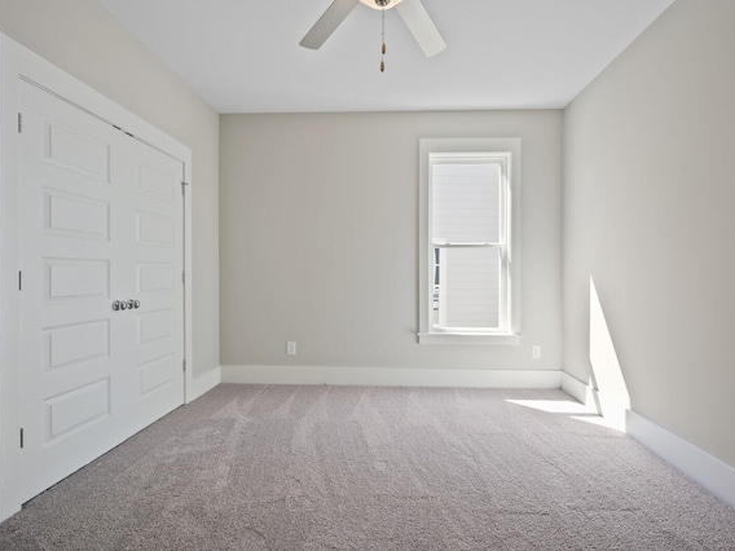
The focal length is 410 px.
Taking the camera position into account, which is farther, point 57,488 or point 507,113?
point 507,113

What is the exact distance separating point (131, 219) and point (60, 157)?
0.63 meters

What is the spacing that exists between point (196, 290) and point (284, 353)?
1053 mm

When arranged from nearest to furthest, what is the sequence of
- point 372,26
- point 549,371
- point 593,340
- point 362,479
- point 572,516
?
point 572,516 < point 362,479 < point 372,26 < point 593,340 < point 549,371

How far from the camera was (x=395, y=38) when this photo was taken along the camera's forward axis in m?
2.79

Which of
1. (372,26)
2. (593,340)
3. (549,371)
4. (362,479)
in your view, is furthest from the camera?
(549,371)

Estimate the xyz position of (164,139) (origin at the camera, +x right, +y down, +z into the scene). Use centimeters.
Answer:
(-153, -103, 317)

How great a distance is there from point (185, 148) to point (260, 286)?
1.44 m

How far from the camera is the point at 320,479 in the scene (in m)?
2.23

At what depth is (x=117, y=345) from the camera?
2.65 metres

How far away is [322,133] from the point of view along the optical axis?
4.12 meters

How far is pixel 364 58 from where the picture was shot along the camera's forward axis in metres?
3.07

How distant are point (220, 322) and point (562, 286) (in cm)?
341

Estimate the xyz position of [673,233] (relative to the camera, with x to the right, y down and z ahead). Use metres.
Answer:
(1.81, -0.25, 2.39)

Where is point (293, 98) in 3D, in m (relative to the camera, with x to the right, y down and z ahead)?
(-0.68, -1.61, 3.79)

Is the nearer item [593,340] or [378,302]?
[593,340]

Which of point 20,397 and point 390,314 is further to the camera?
point 390,314

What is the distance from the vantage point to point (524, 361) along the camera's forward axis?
4020 mm

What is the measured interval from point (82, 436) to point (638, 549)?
2.81 m

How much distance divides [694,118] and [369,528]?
268cm

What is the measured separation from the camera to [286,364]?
418 cm

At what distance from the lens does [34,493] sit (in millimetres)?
2056

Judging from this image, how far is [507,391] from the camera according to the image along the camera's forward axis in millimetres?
3904
